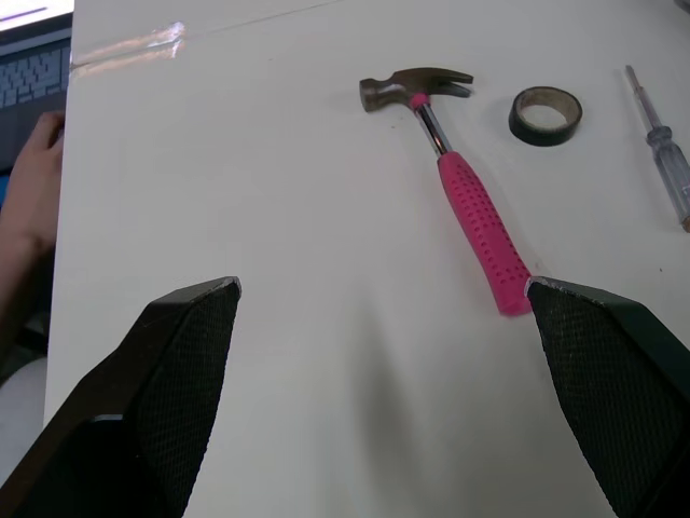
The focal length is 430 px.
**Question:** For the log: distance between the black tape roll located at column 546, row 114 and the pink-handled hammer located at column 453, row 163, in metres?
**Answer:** 0.082 m.

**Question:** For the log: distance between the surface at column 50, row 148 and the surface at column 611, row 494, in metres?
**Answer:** 0.486 m.

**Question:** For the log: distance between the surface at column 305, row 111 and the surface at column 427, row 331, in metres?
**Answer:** 0.170 m.

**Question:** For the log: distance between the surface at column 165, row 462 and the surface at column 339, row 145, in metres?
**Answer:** 0.231 m.

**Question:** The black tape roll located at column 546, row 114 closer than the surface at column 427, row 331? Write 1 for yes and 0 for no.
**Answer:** 0

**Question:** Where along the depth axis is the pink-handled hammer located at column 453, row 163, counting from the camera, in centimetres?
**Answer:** 23.8 cm.

